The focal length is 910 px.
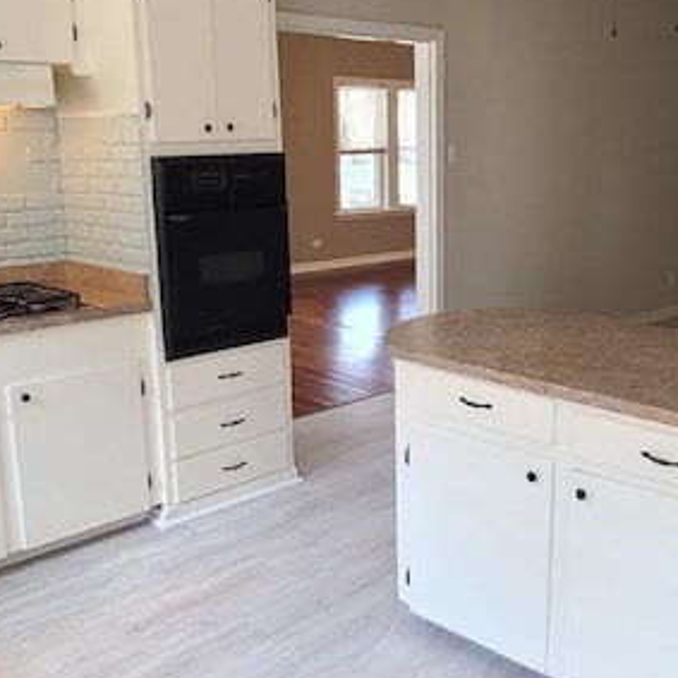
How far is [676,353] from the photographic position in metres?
2.39

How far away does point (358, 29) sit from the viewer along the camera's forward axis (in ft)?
15.4

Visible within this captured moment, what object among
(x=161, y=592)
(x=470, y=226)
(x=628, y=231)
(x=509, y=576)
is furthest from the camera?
(x=628, y=231)

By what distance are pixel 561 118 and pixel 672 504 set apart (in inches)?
173

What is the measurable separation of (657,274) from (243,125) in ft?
15.0

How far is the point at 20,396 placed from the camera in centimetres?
329

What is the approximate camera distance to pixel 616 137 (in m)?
6.44

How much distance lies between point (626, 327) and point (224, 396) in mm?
1739

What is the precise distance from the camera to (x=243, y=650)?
2.84 metres

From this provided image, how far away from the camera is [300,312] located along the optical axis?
785 centimetres

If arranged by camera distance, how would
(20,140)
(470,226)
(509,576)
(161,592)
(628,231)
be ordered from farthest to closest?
(628,231), (470,226), (20,140), (161,592), (509,576)

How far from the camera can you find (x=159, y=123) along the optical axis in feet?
11.2

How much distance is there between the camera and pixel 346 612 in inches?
119

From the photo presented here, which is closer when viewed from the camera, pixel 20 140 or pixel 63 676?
pixel 63 676

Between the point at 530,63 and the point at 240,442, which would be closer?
the point at 240,442

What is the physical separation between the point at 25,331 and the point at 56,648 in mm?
1050

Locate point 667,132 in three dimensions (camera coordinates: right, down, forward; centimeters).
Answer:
(258, -162, 691)

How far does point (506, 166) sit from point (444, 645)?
3.59 metres

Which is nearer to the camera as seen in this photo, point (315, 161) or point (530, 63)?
point (530, 63)

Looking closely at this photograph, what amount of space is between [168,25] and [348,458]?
208 cm

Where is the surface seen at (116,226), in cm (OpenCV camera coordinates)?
(-86, -44, 366)

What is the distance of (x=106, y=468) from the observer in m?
3.54

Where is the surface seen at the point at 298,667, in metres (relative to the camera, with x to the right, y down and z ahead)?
(-0.11, 0.96, 2.73)
